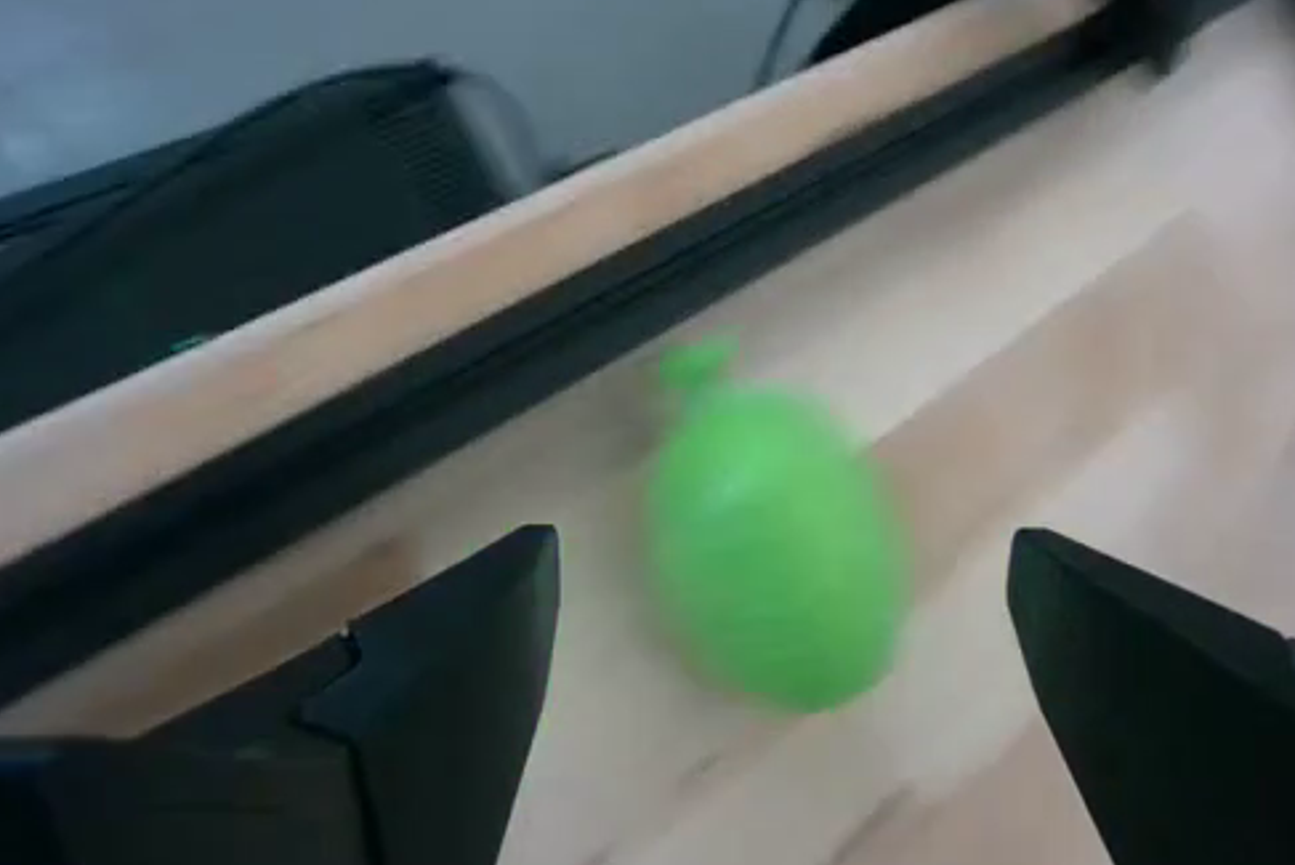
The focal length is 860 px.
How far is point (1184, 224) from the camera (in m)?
0.288
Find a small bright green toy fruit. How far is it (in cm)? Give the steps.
Pixel: (775, 546)
Edge pixels: (775, 392), (775, 701)
Apparent size = 701 − 392 = 309 px
Physical size ≈ 6.3 cm
Depth = focal length × physical size / apparent size = 860 × 6.3 / 309 = 17.5 cm
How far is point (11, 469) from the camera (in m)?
0.144
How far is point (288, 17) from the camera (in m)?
0.983
